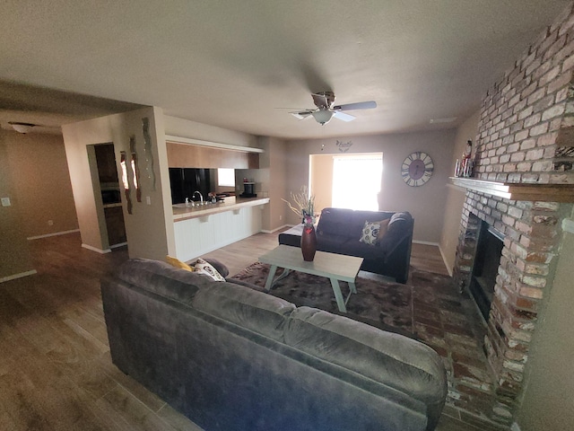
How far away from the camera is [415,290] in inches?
114

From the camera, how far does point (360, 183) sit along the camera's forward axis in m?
7.29

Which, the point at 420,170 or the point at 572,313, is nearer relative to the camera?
the point at 572,313

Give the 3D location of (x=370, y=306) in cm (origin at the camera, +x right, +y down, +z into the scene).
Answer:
(98, 106, 259)

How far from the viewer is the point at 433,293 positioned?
284 centimetres

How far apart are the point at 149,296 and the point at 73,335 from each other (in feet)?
5.04

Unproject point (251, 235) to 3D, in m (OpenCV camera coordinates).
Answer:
(-0.89, 0.51, 5.58)

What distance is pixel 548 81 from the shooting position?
4.28 feet

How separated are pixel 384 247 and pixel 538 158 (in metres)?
2.01

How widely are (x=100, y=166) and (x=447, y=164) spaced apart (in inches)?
280

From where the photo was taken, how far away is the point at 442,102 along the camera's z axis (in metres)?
2.69

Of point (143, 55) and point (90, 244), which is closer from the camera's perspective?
point (143, 55)

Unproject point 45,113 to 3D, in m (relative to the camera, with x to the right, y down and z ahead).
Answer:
(-3.49, -1.47, 3.21)

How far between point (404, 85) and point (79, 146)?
524 centimetres

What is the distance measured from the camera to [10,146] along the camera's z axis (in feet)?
15.1

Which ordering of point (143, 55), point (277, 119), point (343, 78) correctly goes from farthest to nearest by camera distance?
point (277, 119)
point (343, 78)
point (143, 55)

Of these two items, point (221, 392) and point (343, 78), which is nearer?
point (221, 392)

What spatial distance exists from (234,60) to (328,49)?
701 millimetres

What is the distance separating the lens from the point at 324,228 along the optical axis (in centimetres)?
422

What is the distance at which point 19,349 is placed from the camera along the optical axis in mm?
1952

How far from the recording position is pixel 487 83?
2123 millimetres

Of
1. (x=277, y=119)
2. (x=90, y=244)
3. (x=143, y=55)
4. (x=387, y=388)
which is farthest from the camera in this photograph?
(x=90, y=244)

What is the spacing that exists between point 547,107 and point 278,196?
5.01 m
